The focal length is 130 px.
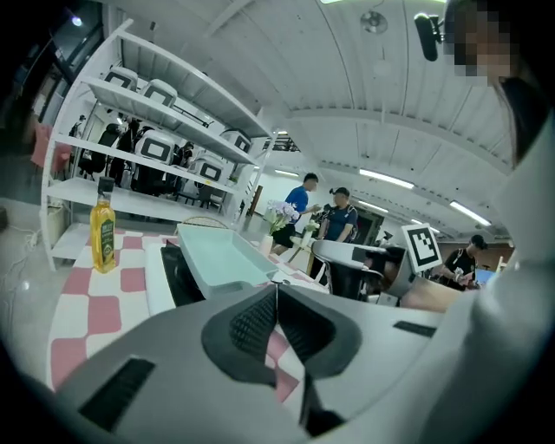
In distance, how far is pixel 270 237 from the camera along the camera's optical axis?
563 mm

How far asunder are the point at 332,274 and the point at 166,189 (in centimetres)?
203.7

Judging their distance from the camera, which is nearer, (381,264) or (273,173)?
(381,264)

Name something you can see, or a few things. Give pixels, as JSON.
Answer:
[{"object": "oil bottle", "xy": [104, 227]}]

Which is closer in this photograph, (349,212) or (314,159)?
(349,212)

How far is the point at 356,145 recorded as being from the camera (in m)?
2.29

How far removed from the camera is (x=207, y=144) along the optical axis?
4.088ft

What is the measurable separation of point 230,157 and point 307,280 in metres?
1.67

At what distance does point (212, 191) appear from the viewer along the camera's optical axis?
6.221ft

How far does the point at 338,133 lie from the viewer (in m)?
2.22

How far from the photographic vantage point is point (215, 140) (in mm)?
1038

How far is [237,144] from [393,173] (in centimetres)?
354.8

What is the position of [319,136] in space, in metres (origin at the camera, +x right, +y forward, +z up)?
(0.975, 2.597, 1.957)

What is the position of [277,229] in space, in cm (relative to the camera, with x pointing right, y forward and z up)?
(0.1, 59.4, -3.3)

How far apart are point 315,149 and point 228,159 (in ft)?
8.40

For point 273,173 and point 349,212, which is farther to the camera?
point 273,173

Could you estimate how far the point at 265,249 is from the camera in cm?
56.5

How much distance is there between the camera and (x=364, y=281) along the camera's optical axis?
153mm
